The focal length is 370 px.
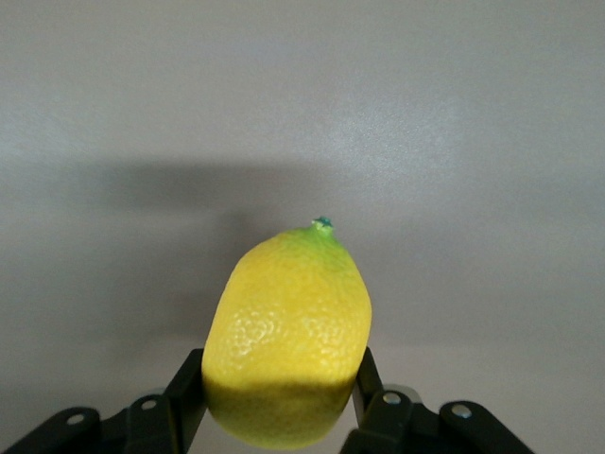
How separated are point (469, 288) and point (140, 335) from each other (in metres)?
0.225

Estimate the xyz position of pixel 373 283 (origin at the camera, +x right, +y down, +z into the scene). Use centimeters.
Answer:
(4.6, 3.7, 24.4)

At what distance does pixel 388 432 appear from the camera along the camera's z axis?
93 millimetres

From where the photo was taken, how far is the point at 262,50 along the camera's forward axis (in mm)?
219

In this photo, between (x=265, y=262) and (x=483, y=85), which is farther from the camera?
(x=483, y=85)

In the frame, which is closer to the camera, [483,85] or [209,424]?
[483,85]

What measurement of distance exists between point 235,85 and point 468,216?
6.66 inches

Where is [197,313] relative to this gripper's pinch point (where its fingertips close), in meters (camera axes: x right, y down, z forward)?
(-0.062, -0.002, 0.082)

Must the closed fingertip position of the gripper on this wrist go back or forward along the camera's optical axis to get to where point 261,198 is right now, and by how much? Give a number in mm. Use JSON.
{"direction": "forward", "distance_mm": 70}

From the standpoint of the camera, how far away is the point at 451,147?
0.756 feet

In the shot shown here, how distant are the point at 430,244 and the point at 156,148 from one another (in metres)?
0.186

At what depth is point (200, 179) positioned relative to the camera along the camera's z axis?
0.231m

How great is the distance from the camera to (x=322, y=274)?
0.131 m

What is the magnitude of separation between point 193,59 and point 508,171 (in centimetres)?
20.9

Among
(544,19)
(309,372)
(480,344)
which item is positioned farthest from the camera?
(480,344)

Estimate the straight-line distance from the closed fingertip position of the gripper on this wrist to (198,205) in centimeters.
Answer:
11.7

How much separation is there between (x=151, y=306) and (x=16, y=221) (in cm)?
10.2

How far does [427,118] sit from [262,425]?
193mm

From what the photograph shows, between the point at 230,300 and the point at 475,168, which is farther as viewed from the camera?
the point at 475,168

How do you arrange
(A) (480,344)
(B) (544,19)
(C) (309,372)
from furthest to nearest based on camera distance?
(A) (480,344) → (B) (544,19) → (C) (309,372)

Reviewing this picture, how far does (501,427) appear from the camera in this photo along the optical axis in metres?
0.097

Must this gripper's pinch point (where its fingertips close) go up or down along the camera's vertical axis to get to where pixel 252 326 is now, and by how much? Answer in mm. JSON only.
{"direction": "up", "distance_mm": 27}

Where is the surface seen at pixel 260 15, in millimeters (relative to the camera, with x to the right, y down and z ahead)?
(-26, -127, 216)

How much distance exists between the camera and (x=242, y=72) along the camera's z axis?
221mm

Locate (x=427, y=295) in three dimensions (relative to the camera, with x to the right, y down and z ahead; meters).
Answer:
(0.083, 0.045, 0.246)

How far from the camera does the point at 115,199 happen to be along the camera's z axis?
233mm

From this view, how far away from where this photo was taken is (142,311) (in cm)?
24.5
